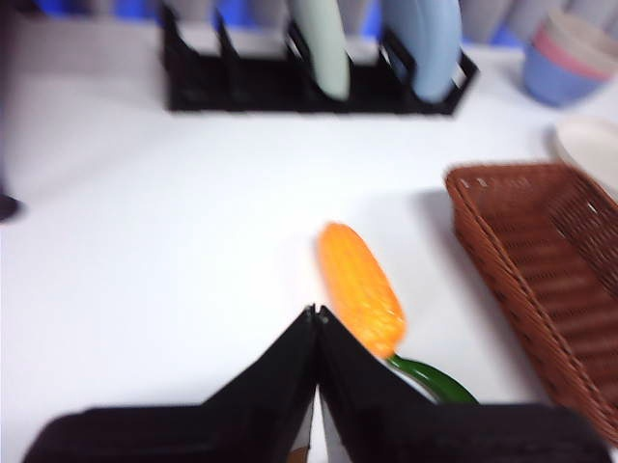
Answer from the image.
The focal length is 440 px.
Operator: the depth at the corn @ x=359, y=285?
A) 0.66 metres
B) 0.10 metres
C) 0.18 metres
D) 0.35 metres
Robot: D
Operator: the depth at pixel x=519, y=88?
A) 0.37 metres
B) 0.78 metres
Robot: B
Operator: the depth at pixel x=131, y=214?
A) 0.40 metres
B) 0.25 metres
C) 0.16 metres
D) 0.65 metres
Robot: A
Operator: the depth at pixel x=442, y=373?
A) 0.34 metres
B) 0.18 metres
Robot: A
